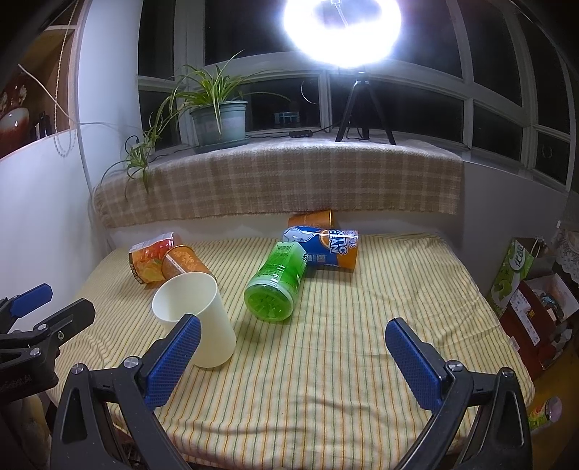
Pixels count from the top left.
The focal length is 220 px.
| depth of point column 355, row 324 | 11.0 in |
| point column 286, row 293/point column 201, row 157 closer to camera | Point column 286, row 293 |
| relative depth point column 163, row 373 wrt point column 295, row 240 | -11.6 in |
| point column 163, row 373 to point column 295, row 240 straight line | 12.1 in |
